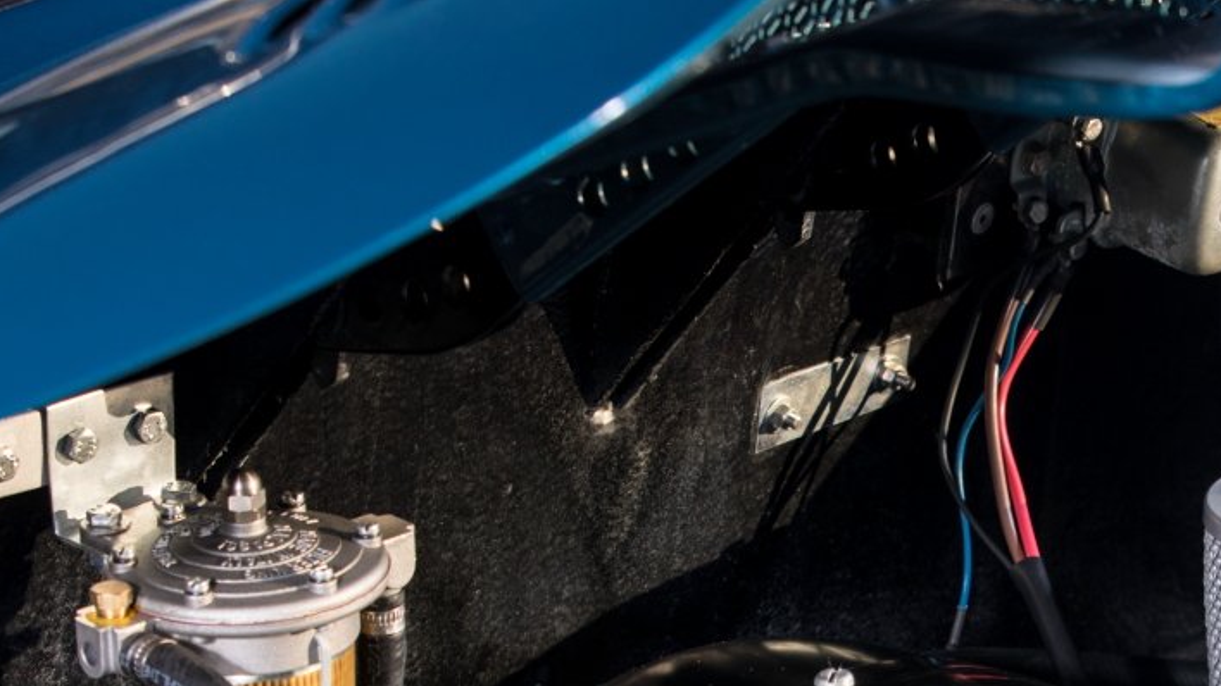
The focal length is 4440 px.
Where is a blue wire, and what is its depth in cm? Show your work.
Pixel: (964, 511)
Endpoints: (964, 619), (973, 402)
Apparent size = sqrt((973 - 964)**2 + (619 - 402)**2) = 217 px
True size ~ 8.3 cm
Distance = focal length * true size / apparent size = 4440 * 8.3 / 217 = 169.8 cm
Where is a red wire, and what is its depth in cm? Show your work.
Pixel: (1011, 450)
Endpoints: (1020, 338), (1023, 555)
Apparent size = sqrt((1023 - 1020)**2 + (555 - 338)**2) = 217 px
True size ~ 8.0 cm
Distance = focal length * true size / apparent size = 4440 * 8.0 / 217 = 163.7 cm
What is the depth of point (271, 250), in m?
1.130
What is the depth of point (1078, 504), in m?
1.772
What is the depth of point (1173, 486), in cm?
177.5
